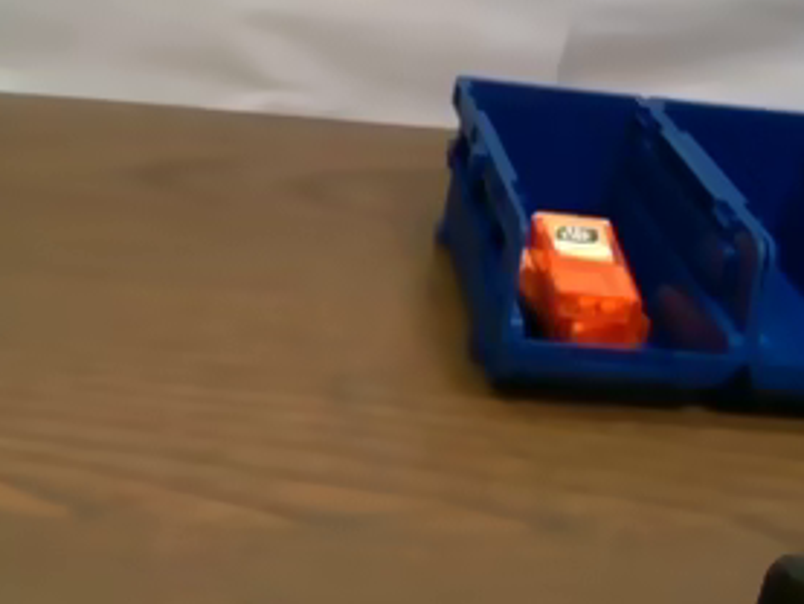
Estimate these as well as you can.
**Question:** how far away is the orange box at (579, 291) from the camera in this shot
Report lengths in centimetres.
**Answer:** 38.7 cm from the camera.

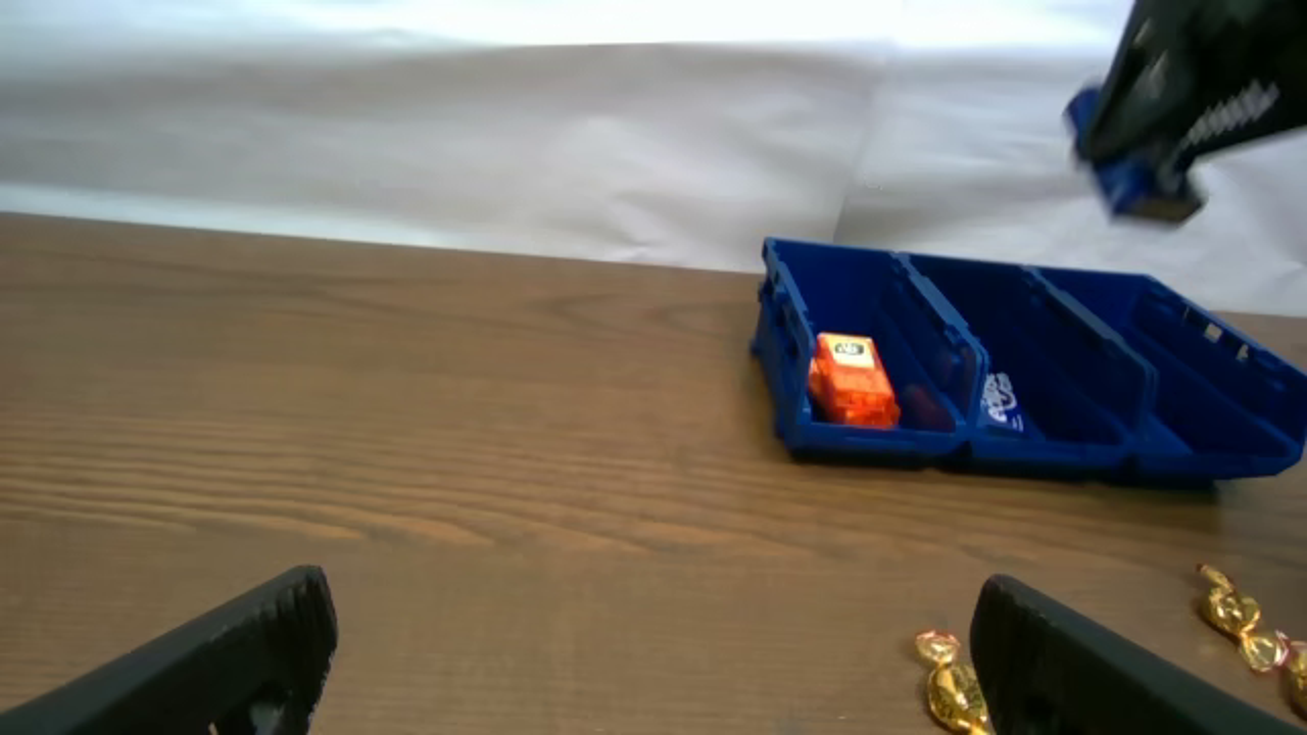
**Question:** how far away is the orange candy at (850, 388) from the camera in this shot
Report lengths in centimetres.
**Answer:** 38.8 cm from the camera.

